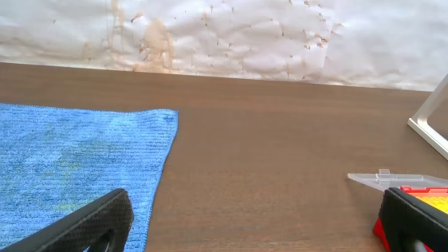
Looking down from my wrist, is the cloth seen at column 78, row 153 off to my left? Yes or no?
Yes.
How far must you still advance to be level with the cloth seen at column 78, row 153?
19 centimetres.
